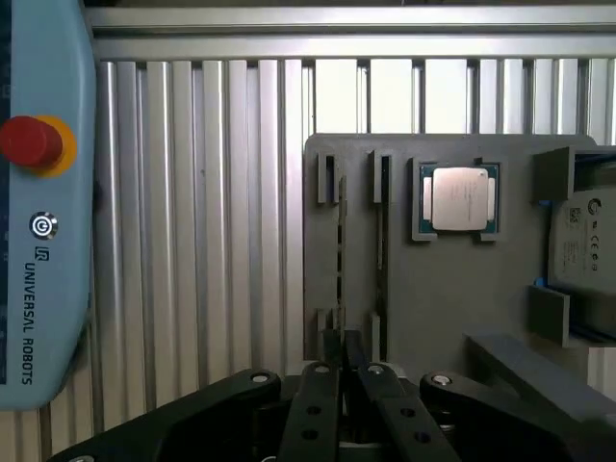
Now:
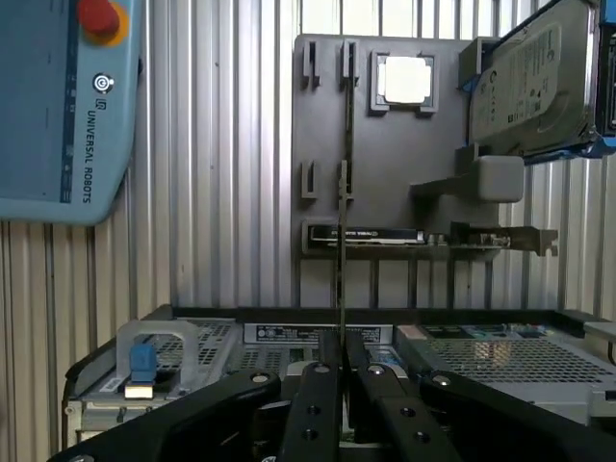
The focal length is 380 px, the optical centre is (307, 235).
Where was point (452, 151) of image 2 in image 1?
[523, 288]
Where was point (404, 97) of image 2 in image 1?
[459, 223]
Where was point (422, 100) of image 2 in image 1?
[483, 226]
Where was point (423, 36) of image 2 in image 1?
[482, 129]
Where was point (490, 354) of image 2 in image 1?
out of view
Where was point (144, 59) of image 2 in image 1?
[106, 176]
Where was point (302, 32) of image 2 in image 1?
[316, 129]
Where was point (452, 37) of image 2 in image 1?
[521, 127]
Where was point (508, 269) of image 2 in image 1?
hidden
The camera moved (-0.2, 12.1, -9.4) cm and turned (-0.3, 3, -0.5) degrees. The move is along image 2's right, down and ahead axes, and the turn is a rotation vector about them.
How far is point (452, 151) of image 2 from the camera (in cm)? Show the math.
Match in image 1: (523, 288)
Lens distortion: small
Corrected for the turn = (523, 288) rotated by (0.3, -3, 0.5) degrees = (497, 286)
Shift in y = 286 - 151 = 135 px
Pixels from centre = 286 - 235 = 51 px
Depth = (focal length * move down - pixels from centre * move ahead) / shift = (380 * 12.1 - 51 * (-9.4)) / 135 = (4598 - (-479.4)) / 135 = 5077.4 / 135 = 37.6 cm
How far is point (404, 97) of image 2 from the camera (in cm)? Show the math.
Match in image 1: (459, 223)
Lens distortion: small
Corrected for the turn = (459, 223) rotated by (0.3, -3, 0.5) degrees = (437, 222)
Shift in y = 222 - 97 = 125 px
Pixels from centre = 222 - 235 = -13 px
Depth = (focal length * move down - pixels from centre * move ahead) / shift = (380 * 12.1 - (-13) * (-9.4)) / 125 = (4598 - 122.2) / 125 = 4475.8 / 125 = 35.8 cm
